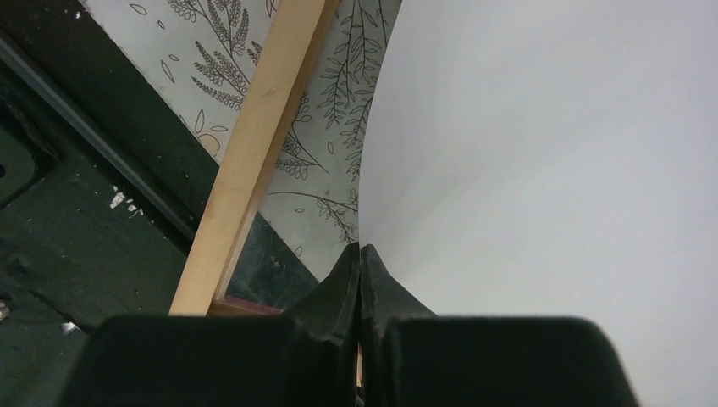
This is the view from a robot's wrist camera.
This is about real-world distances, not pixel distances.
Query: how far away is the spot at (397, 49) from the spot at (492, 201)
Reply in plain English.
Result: distance from the spot at (492, 201) to the spot at (397, 49) is roughly 9.0 cm
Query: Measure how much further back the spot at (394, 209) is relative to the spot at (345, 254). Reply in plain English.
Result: Along the depth axis, the spot at (394, 209) lies beyond the spot at (345, 254) by 5.1 cm.
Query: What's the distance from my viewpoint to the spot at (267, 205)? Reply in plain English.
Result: From where the picture was taken, the spot at (267, 205) is about 17.4 cm away.
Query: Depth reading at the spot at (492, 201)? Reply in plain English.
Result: The spot at (492, 201) is at a depth of 19.2 cm.
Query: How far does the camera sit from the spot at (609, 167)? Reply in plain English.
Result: The distance between the lens and the spot at (609, 167) is 20.0 cm.
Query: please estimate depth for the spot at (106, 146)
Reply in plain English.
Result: The distance between the camera and the spot at (106, 146) comes out to 16.2 cm.
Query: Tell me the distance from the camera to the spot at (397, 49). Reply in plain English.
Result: The spot at (397, 49) has a depth from the camera of 15.7 cm.
